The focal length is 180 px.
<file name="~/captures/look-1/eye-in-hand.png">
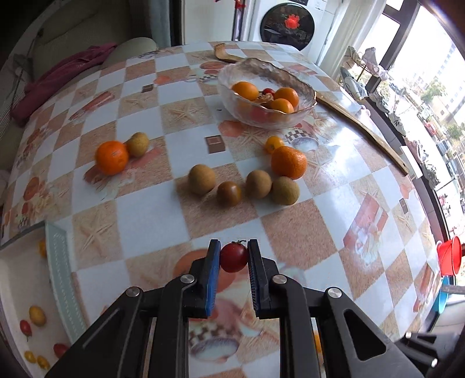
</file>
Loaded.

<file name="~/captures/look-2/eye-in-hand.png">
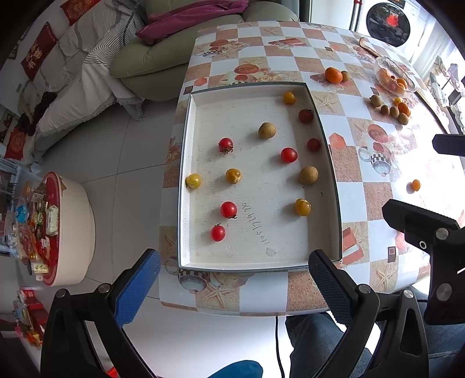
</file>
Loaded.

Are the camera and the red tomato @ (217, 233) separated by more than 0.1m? yep
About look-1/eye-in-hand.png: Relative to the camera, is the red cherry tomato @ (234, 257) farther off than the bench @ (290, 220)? nope
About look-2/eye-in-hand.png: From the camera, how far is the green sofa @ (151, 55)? about 0.589m
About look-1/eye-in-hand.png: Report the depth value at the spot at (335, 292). about 0.064m
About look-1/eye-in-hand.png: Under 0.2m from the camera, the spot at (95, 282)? yep
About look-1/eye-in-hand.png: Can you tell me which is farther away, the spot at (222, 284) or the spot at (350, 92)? the spot at (350, 92)
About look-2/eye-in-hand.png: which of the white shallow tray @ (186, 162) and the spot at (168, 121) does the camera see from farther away the spot at (168, 121)
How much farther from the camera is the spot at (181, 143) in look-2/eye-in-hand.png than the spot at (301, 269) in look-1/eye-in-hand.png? 0.147m
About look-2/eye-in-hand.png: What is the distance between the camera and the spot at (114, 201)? about 0.980m
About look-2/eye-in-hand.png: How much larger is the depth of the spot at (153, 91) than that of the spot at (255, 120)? about 0.547m
